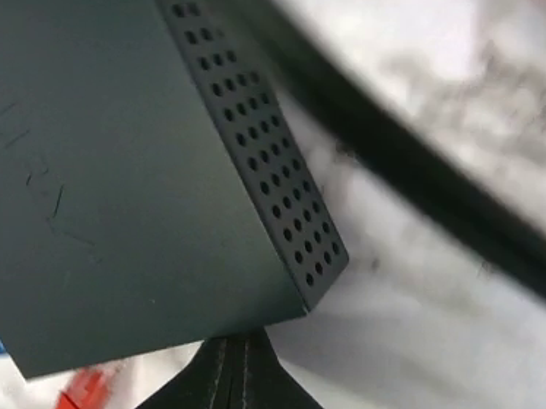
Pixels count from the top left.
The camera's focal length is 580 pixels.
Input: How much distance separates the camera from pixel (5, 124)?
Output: 5.1 inches
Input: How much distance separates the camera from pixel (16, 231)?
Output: 5.5 inches
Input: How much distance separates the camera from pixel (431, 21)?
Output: 4.2 inches
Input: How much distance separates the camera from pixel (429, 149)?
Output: 4.5 inches
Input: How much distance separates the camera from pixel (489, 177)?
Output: 4.4 inches
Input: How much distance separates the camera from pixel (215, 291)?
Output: 4.8 inches
